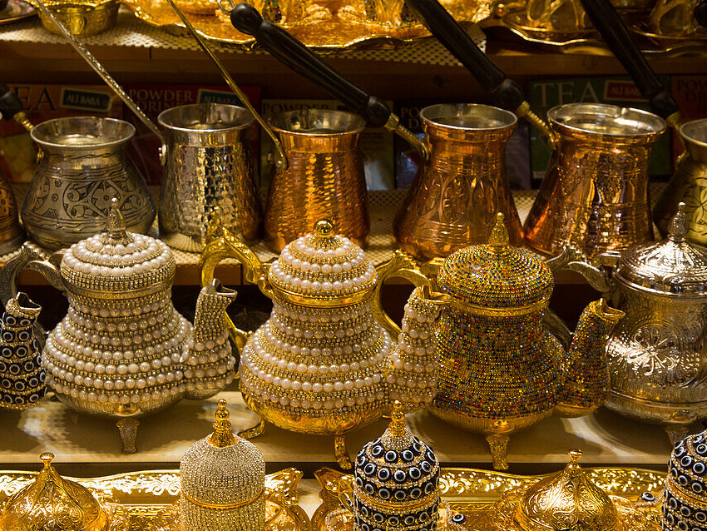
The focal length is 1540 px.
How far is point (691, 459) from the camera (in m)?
1.140
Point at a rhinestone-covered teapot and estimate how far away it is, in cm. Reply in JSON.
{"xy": [328, 334], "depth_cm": 122.5}
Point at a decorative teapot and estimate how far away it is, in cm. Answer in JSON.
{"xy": [512, 344], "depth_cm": 124.4}
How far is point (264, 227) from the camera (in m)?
1.446
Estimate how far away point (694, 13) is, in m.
1.434
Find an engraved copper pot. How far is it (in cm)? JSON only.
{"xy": [595, 181], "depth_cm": 137.6}
